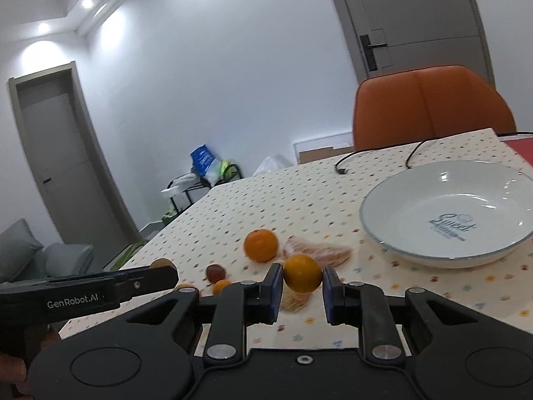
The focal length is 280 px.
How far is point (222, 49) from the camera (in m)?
1.715
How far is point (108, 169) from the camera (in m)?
2.277
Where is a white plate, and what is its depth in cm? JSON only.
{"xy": [454, 213], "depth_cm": 29.6}
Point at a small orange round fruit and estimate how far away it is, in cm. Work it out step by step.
Position in the image: (260, 246)
Opposite edges: (244, 241), (277, 249)
Apparent size = sqrt((277 - 244)^2 + (249 - 241)^2) = 34 px
Actual size ≈ 4.2 cm
Distance from the camera = focal length * actual size / apparent size = 280 * 4.2 / 34 = 34.6 cm
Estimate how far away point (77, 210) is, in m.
1.972
